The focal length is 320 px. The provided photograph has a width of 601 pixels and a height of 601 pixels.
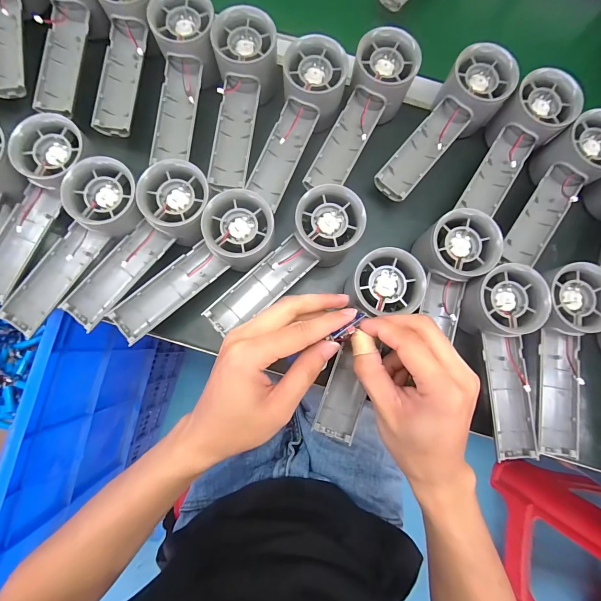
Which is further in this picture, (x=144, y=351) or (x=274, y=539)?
(x=144, y=351)

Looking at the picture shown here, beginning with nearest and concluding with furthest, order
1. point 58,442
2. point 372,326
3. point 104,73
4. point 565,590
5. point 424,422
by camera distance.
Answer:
point 424,422 < point 372,326 < point 104,73 < point 58,442 < point 565,590

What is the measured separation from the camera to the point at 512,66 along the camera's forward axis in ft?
0.926

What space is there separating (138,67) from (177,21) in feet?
0.180

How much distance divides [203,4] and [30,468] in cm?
56.2

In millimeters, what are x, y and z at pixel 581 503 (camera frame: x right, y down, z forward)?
(666, 483, 758)

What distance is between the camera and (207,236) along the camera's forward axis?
0.257 meters

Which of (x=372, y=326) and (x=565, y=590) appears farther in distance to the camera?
(x=565, y=590)

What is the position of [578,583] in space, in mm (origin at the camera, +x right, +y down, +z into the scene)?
(818, 835, 940)

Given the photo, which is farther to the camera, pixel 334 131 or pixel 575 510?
pixel 575 510

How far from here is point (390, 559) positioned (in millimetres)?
360

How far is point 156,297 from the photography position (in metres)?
0.278

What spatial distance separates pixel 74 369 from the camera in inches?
18.12

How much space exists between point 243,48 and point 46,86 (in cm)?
18.6

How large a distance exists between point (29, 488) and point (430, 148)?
627 mm

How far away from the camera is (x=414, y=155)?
12.06 inches

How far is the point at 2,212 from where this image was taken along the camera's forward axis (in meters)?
0.280

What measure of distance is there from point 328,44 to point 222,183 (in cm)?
14.9

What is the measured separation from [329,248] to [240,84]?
182mm

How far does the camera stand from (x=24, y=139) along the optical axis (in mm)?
261

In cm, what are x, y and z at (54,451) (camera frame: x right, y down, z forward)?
(-35.2, 21.7, 45.8)

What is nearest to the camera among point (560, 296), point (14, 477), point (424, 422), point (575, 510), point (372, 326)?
point (424, 422)

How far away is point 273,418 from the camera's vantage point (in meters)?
0.216
